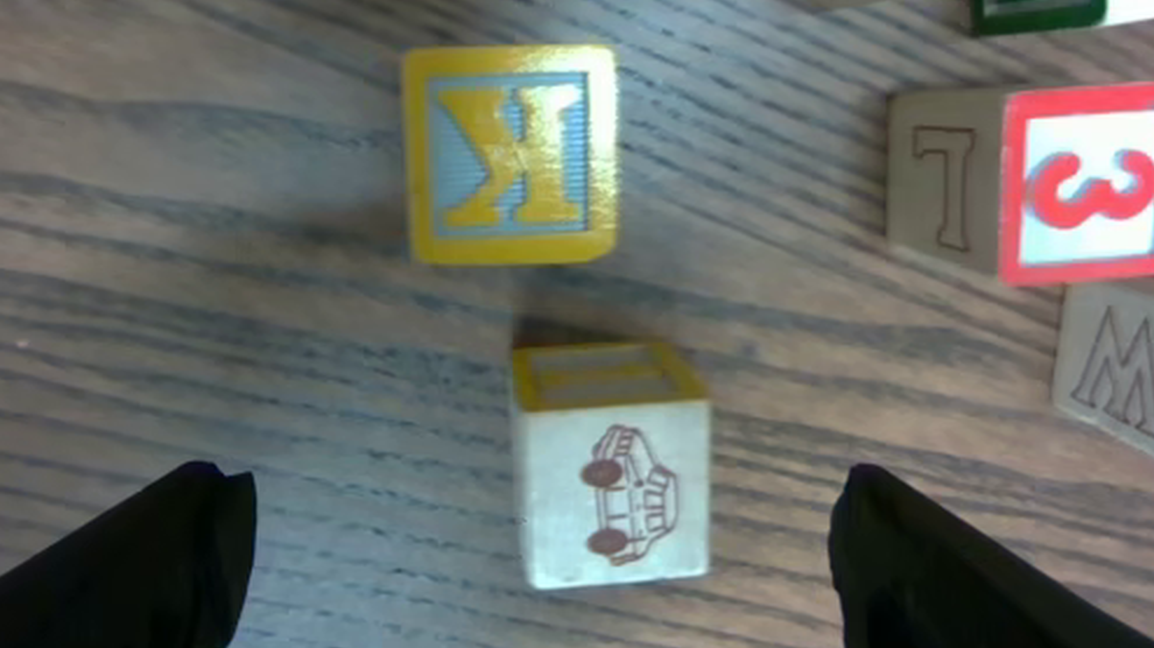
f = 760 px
Question: check: width of the yellow-rimmed cube at (509, 108) < 6 cm?
Answer: Yes.

